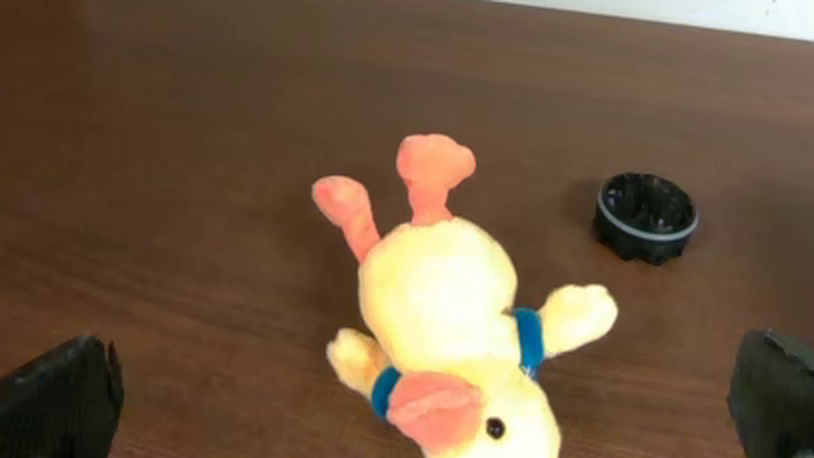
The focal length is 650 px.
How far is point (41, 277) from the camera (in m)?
0.324
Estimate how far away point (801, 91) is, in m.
0.504
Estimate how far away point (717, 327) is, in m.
0.312
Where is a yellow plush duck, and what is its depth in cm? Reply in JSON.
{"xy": [443, 373], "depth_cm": 22.8}
